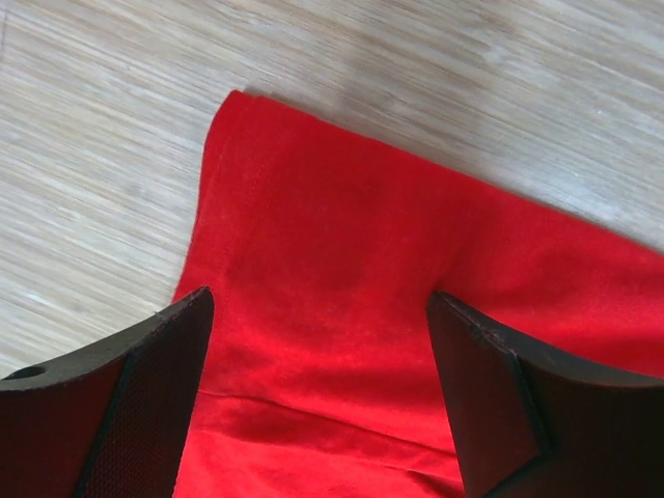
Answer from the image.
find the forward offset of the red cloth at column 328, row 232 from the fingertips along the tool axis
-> 1.7 cm
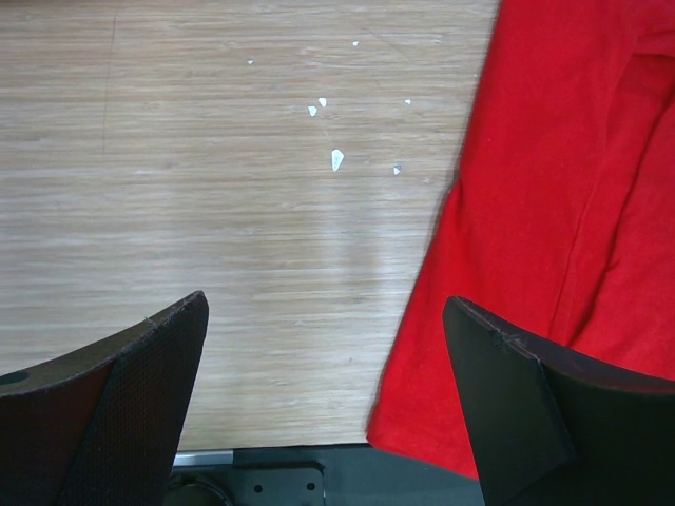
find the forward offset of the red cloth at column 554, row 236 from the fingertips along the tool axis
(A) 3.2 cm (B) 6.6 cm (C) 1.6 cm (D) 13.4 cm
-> (D) 13.4 cm
